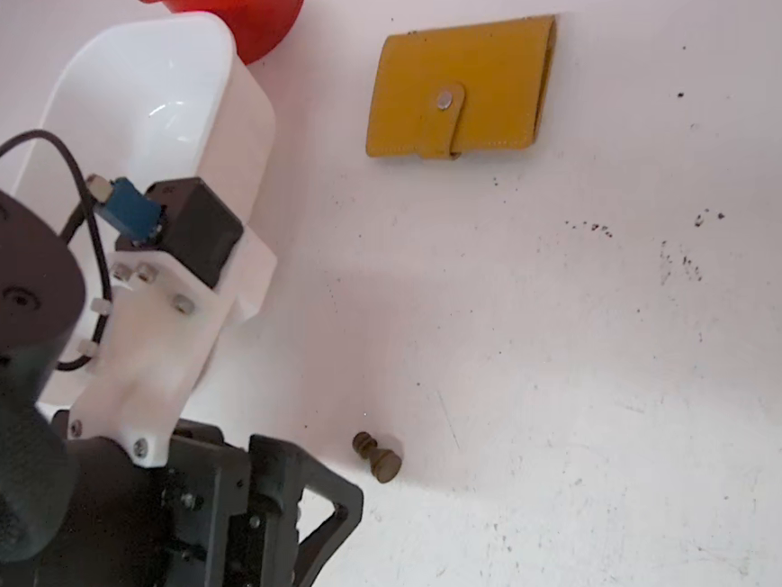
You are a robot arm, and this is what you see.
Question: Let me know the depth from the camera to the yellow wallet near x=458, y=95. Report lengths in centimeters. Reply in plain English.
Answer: The yellow wallet near x=458, y=95 has a depth from the camera of 34.4 centimeters.

